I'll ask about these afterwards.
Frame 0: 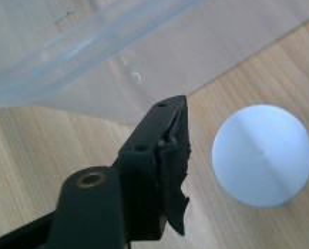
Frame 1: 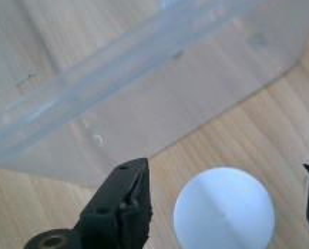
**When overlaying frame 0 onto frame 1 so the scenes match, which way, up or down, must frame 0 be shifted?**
Down.

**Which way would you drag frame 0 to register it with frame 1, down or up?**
Down.

